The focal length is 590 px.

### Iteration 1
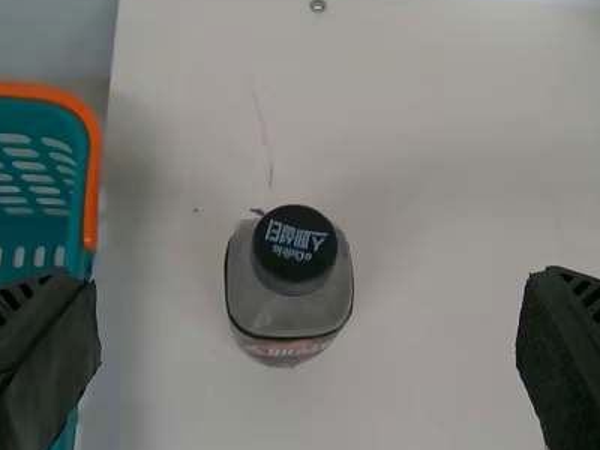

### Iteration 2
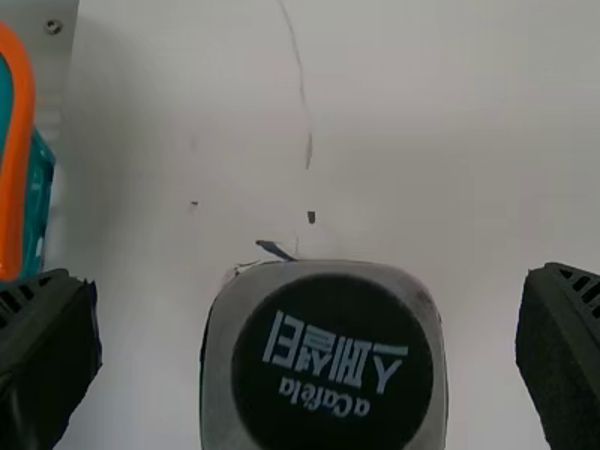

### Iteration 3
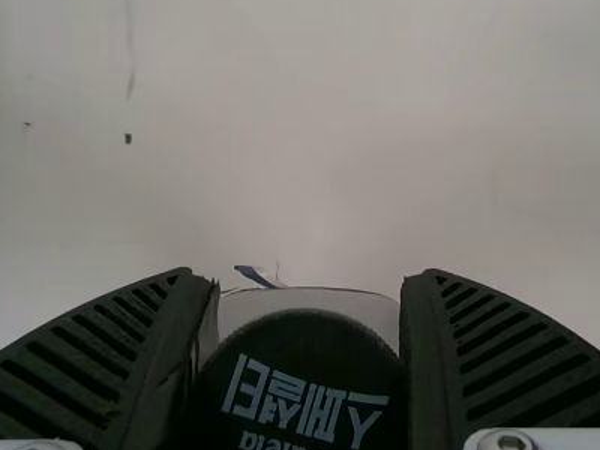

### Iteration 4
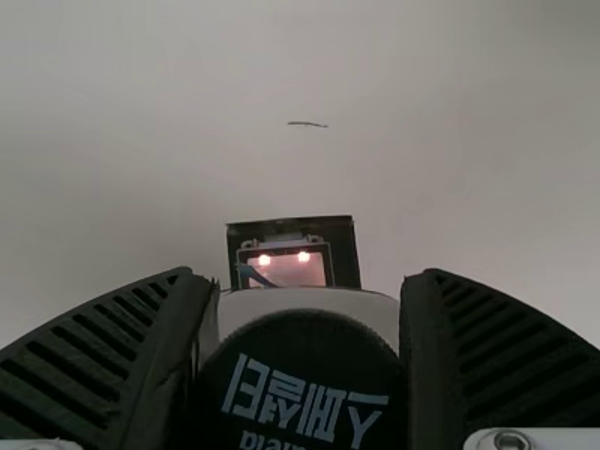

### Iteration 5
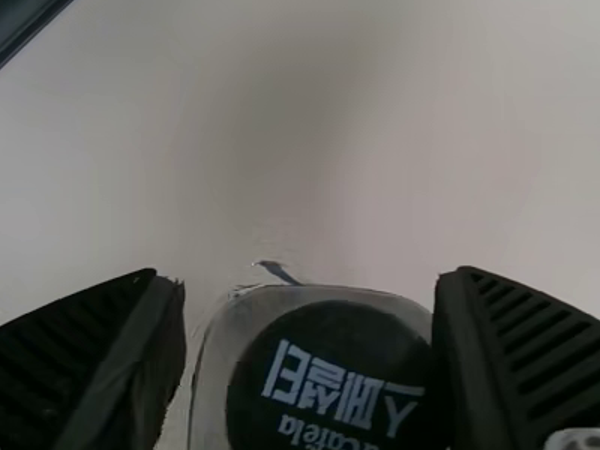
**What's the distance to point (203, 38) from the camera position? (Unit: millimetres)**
about 306 mm

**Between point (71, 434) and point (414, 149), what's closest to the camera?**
point (71, 434)

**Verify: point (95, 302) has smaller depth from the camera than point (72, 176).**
yes

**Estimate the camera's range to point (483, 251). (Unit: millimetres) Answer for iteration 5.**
about 279 mm

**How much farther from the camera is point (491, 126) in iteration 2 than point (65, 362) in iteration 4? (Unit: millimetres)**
211 mm

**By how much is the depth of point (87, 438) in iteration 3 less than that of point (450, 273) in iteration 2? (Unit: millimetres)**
205 mm

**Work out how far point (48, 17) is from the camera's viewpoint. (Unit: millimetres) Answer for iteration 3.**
about 377 mm

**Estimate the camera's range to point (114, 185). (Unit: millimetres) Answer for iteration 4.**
about 327 mm

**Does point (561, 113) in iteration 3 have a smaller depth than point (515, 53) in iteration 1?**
yes

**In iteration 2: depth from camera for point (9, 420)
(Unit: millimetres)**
about 85 mm

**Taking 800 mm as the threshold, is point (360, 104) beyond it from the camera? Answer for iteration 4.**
no

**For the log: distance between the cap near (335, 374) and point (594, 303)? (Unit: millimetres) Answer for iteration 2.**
about 48 mm

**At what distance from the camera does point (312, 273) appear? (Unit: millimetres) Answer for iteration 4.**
about 328 mm

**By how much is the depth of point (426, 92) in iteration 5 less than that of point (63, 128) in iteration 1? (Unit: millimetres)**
126 mm

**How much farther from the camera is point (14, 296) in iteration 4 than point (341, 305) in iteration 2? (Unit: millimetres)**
195 mm

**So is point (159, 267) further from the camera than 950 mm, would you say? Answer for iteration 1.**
no

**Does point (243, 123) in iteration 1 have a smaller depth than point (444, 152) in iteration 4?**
no

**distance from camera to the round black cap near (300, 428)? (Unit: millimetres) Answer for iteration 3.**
about 97 mm

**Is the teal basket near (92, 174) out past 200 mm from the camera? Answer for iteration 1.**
yes

